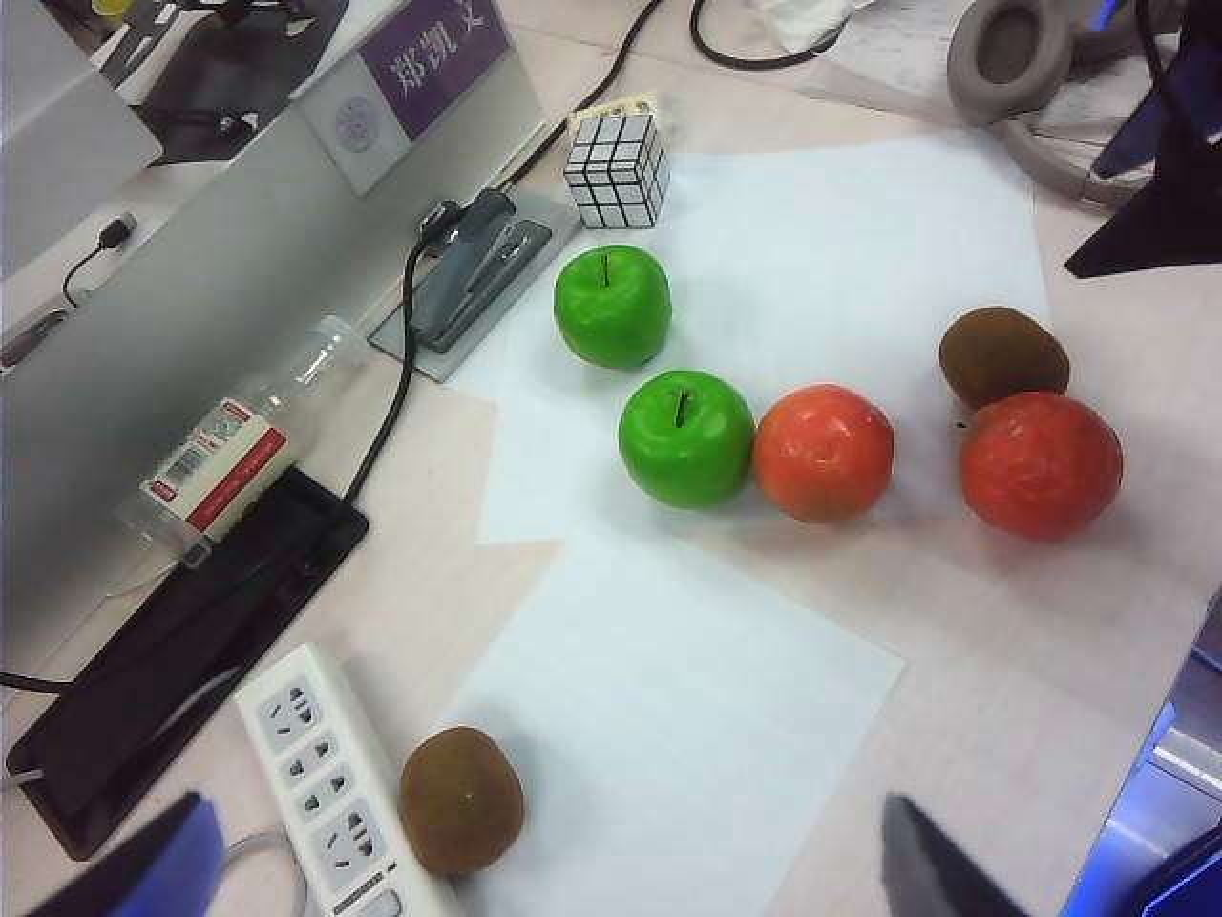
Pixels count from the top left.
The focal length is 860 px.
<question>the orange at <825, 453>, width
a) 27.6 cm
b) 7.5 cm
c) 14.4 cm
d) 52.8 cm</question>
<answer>b</answer>
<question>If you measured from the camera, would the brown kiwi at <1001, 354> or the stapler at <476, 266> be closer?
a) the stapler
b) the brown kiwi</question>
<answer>b</answer>
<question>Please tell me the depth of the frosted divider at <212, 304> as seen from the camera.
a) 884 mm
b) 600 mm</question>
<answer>b</answer>
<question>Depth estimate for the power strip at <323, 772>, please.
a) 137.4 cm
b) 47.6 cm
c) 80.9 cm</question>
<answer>b</answer>
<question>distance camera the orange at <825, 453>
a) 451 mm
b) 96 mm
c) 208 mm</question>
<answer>a</answer>
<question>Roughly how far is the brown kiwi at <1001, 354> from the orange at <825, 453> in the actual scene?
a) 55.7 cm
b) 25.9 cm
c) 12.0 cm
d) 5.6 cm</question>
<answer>c</answer>
